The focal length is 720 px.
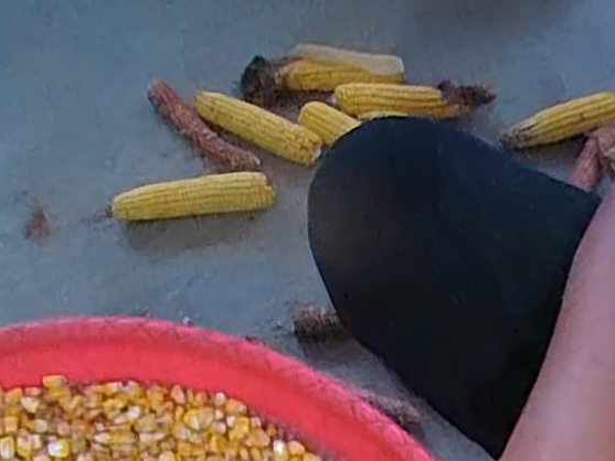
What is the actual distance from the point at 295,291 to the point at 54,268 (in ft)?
1.003

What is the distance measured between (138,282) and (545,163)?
0.546m

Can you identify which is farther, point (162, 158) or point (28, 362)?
point (162, 158)

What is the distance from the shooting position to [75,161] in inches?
37.48

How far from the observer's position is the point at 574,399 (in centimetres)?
29.1

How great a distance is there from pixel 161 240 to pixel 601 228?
0.660m

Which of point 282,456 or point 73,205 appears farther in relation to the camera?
point 73,205

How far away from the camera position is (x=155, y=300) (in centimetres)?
90.8

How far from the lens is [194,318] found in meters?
0.900

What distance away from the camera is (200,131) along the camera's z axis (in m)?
0.977

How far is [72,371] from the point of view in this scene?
398 mm

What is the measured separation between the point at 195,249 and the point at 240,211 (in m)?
0.075

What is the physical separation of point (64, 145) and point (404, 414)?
54.3cm

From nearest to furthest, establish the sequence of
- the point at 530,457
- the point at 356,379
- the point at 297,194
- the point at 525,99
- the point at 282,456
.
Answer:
the point at 530,457, the point at 282,456, the point at 356,379, the point at 297,194, the point at 525,99

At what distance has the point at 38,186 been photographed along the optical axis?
0.957m

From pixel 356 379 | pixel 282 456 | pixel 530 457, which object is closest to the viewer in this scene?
pixel 530 457

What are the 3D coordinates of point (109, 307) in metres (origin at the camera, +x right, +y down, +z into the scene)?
(-0.249, 0.097, 0.908)

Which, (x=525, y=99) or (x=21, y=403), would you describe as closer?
(x=21, y=403)

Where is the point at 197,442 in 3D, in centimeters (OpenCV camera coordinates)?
(-5.9, 11.3, 38.5)

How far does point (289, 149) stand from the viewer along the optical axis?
37.80 inches

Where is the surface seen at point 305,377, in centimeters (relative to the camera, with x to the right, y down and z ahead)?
(-0.1, 7.3, 35.9)

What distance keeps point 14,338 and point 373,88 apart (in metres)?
0.721

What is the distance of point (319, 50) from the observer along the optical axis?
39.81 inches
